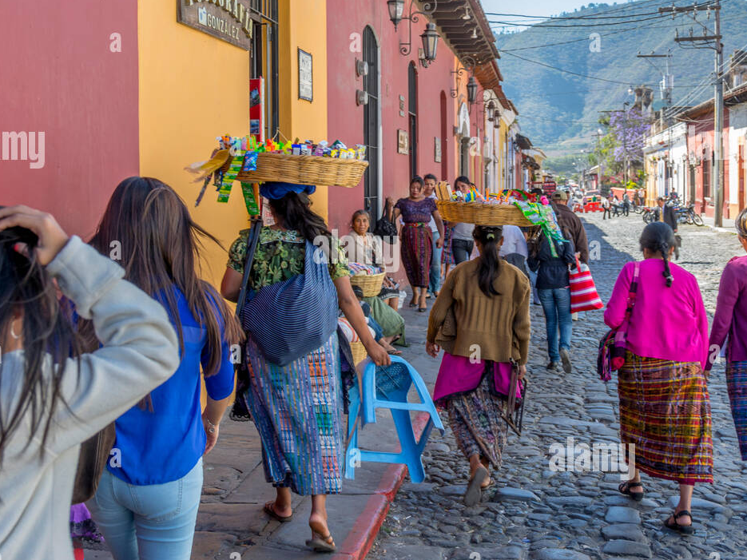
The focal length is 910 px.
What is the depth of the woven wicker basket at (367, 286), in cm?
628.1
